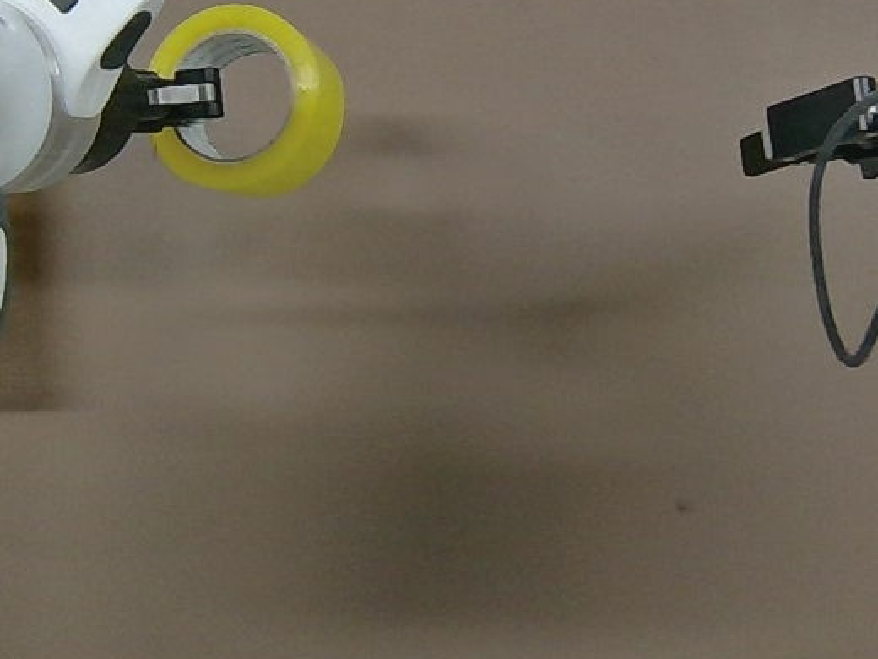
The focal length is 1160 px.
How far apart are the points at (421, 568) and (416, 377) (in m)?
0.138
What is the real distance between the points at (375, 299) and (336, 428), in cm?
9.8
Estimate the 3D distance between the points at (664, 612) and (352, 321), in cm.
31.1
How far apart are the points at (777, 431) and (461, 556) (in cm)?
25.0
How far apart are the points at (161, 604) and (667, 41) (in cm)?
56.1
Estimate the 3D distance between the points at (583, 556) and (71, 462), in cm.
38.2
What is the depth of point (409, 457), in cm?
85.4
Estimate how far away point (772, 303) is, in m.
0.859
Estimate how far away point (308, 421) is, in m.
0.855
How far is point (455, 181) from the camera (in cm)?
88.3
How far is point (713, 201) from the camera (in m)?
0.887
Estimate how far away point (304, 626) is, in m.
0.831
